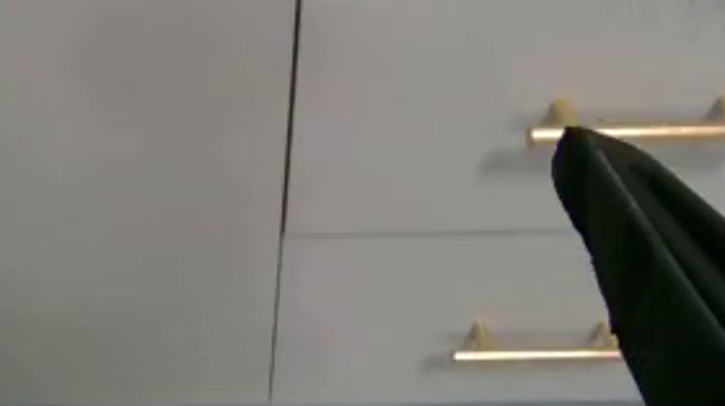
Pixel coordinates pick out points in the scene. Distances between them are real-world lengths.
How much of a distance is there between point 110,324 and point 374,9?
0.324 m

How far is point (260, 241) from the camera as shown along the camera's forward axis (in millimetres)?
561

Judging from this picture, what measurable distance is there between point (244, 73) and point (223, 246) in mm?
148

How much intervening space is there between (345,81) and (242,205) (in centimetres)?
11.5

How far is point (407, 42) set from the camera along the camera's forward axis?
1.492ft

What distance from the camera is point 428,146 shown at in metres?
0.515

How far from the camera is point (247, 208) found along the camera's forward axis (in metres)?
0.534

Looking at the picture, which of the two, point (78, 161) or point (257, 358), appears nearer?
point (78, 161)

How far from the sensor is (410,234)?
0.571 m

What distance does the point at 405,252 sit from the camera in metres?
0.584

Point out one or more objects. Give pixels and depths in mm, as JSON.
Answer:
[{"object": "drawers", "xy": [599, 42], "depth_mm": 478}]

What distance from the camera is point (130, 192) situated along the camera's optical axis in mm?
511

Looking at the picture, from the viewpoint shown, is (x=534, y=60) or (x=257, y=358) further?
(x=257, y=358)

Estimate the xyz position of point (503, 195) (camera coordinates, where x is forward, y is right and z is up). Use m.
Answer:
(0.556, 0.083, 0.006)

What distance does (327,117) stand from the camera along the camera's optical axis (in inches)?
19.08

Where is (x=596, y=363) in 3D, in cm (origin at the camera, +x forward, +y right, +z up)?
(72.1, 17.6, -12.4)

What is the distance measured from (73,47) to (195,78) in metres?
0.068
